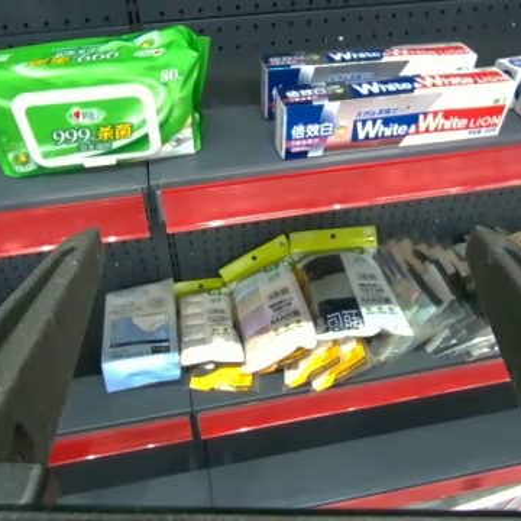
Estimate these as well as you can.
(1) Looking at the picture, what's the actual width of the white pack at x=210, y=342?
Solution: 8.2 cm
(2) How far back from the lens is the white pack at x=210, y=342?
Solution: 72.5 cm
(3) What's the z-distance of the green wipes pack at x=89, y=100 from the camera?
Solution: 38.5 cm
